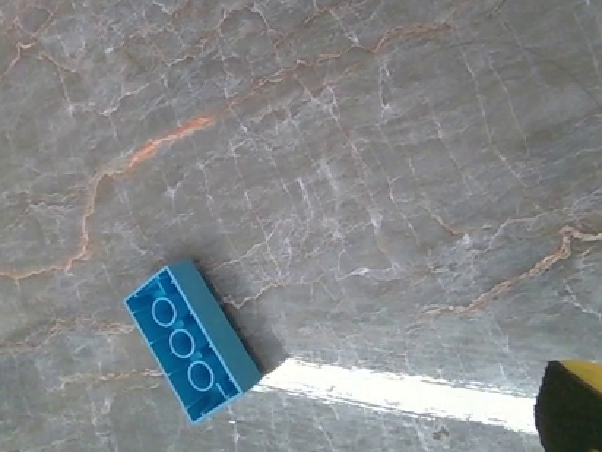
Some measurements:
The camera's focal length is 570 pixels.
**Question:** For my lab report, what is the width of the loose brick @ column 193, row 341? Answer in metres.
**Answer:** 0.037 metres.

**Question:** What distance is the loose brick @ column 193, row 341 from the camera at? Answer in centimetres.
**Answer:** 24.8 centimetres.

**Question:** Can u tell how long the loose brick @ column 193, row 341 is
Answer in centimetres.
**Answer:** 6.4 centimetres.

